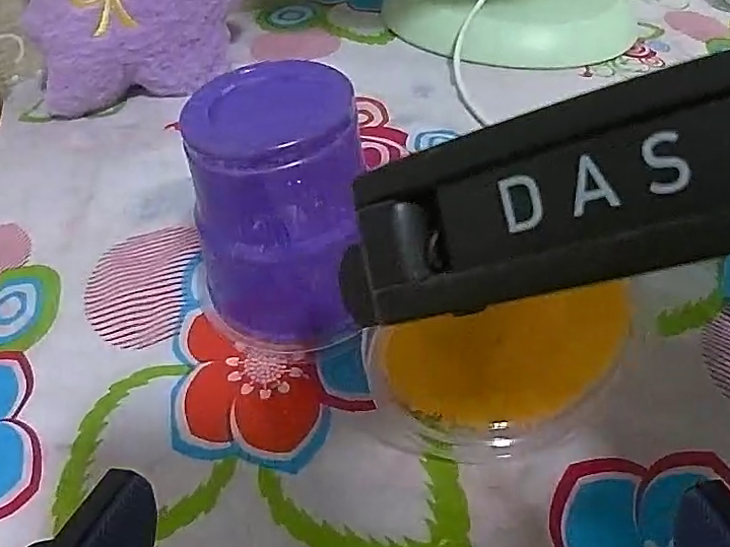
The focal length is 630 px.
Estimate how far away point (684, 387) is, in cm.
19.9
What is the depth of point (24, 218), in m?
0.27
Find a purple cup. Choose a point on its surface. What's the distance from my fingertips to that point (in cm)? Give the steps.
Where the fingertips would meet: pixel (408, 459), depth ≈ 13.1 cm
Purple cup: pixel (270, 135), depth ≈ 16.5 cm
Ahead = object depth - fingertip depth = 16.5 - 13.1 = 3.4 cm
Right of the fingertips ≈ -3.8 cm
Down from the fingertips ≈ -7.9 cm
Straight-line distance = √(ahead² + right² + down²) = √(3.4² + (-3.8)² + (-7.9)²) = 9.4 cm
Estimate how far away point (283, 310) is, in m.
0.20
